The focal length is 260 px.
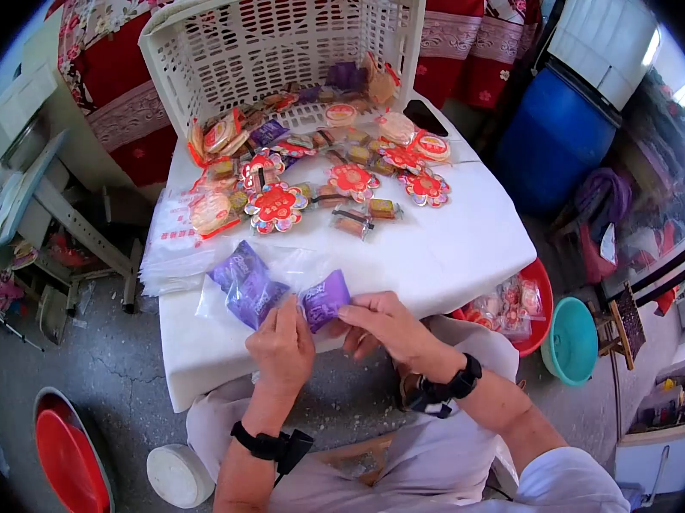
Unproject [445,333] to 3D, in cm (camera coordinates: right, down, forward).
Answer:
(21.4, 15.8, 49.9)

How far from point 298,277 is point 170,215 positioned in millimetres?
296

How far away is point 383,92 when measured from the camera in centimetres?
54.4

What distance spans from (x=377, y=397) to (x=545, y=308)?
69.0 cm

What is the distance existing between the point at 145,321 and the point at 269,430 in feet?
2.668

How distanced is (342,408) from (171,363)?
553 mm

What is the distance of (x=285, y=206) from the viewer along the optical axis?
406mm

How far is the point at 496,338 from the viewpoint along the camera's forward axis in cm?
36.0

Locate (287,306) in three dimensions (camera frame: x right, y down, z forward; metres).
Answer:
(-0.065, 0.058, 0.303)

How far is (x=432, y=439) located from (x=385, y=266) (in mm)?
317

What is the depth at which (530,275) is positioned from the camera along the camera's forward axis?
83.2cm

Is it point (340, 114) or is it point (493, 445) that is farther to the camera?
point (340, 114)

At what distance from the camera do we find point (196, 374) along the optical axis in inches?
12.76

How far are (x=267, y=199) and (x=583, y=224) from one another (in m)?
1.202

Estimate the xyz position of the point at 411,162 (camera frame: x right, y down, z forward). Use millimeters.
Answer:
(130, -181, 468)

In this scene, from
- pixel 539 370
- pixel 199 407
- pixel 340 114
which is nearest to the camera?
pixel 199 407

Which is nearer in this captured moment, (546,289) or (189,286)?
(189,286)

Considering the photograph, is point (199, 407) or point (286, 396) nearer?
point (286, 396)

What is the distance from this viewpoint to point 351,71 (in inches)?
22.68

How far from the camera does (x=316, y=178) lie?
462 millimetres

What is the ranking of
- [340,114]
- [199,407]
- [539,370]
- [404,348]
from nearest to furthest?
[404,348] < [199,407] < [340,114] < [539,370]

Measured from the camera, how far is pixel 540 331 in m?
0.720

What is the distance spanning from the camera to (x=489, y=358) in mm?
339
